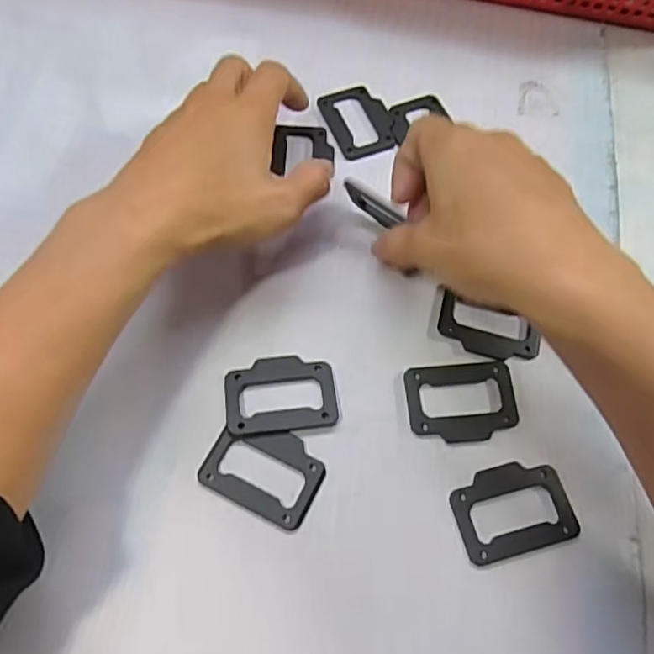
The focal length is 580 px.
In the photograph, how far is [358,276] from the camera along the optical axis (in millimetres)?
307

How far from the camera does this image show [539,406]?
280 millimetres

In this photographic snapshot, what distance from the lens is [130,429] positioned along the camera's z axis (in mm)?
270

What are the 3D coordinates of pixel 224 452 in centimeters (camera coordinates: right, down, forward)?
(-4.7, 5.7, 26.7)

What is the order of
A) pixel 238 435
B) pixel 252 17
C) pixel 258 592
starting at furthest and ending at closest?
pixel 252 17 > pixel 238 435 > pixel 258 592

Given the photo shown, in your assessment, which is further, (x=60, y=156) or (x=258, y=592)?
(x=60, y=156)

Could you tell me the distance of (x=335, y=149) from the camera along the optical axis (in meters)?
0.348

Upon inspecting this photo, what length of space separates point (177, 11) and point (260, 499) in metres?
0.329

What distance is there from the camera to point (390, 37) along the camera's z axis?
0.395 m

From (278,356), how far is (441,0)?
29.0cm

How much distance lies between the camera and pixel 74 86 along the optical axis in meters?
0.360

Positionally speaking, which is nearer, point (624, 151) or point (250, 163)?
point (250, 163)

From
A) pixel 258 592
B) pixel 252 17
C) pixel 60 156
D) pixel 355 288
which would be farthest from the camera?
pixel 252 17

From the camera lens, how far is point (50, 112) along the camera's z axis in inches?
13.95

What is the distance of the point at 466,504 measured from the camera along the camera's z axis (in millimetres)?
259

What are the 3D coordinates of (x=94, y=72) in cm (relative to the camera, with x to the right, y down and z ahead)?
(-14.5, -15.9, 36.5)

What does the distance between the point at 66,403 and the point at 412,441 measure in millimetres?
149

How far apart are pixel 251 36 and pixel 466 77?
0.474 feet

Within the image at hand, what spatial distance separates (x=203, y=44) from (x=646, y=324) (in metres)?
0.325

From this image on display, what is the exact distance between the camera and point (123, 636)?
235 mm

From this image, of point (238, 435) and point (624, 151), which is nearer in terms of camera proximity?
point (238, 435)

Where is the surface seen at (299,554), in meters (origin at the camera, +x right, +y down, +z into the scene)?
(-0.012, 0.097, 0.250)

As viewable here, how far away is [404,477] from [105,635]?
0.458 feet
